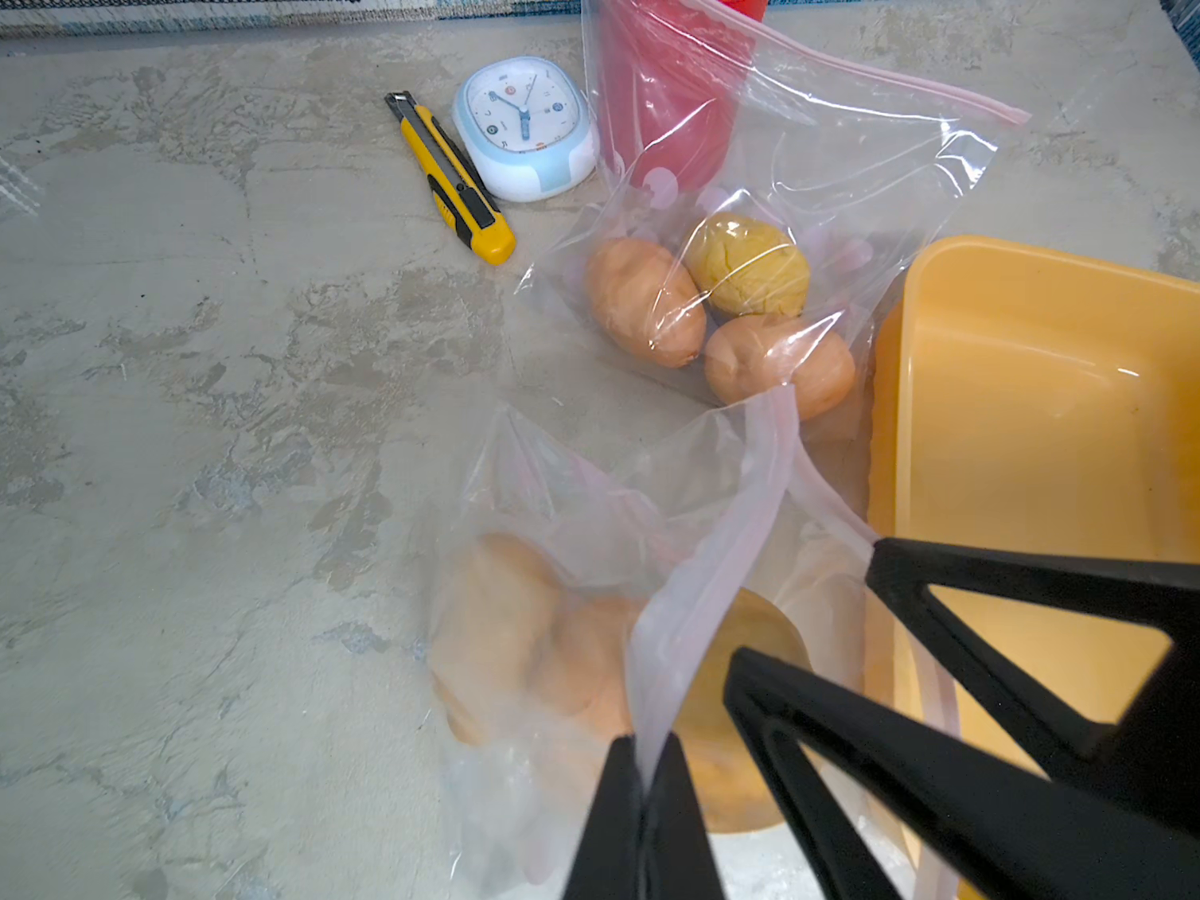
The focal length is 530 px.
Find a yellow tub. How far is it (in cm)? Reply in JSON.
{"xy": [1063, 264], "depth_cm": 33.6}
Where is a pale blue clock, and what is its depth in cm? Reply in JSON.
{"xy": [526, 128], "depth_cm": 39.1}
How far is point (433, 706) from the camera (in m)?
0.30
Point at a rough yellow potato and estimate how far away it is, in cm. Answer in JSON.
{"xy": [748, 264], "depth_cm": 32.8}
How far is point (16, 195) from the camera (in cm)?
37.1
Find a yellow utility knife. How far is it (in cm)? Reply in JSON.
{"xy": [451, 169], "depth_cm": 39.2}
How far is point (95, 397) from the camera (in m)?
0.34
